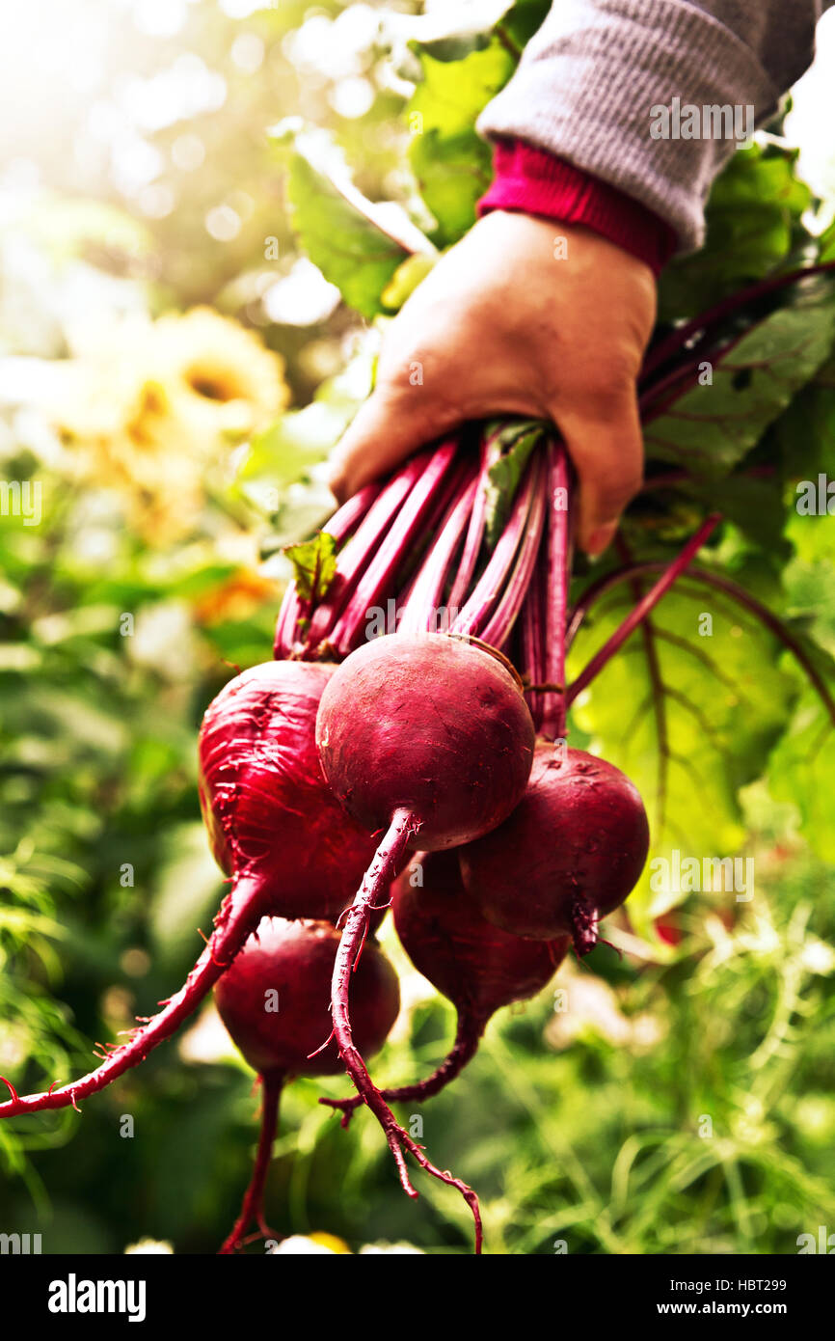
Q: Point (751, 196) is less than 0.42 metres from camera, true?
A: no
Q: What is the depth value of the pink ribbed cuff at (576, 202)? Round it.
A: ~0.45 metres
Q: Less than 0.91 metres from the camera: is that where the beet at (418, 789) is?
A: yes
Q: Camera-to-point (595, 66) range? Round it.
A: ~0.45 metres
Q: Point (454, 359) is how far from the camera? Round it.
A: ~0.46 metres
